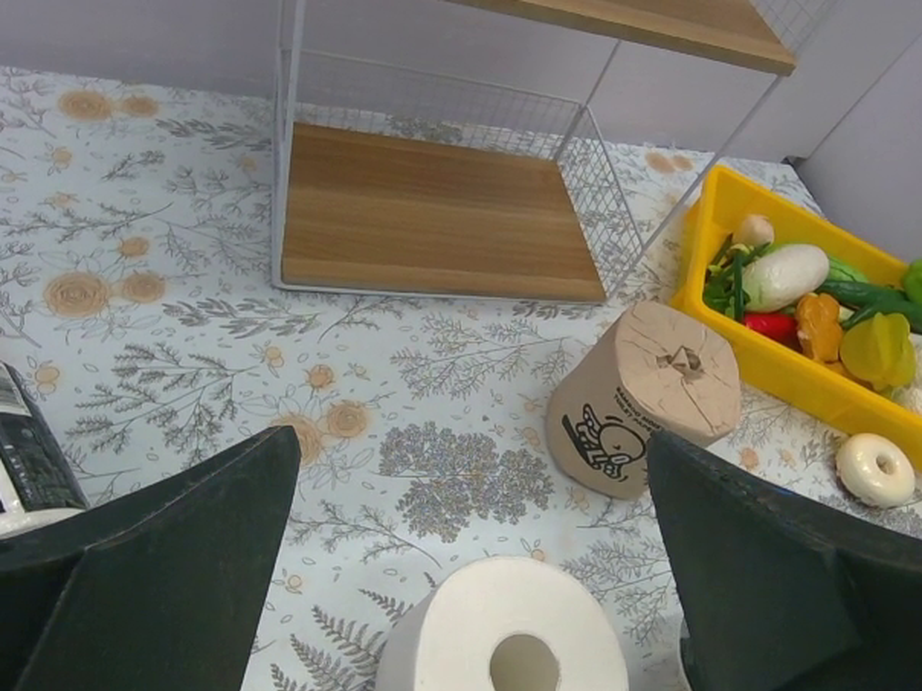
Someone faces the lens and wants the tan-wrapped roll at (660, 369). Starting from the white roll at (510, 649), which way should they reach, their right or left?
left

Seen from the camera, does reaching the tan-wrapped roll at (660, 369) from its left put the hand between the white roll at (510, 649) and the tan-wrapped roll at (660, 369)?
yes

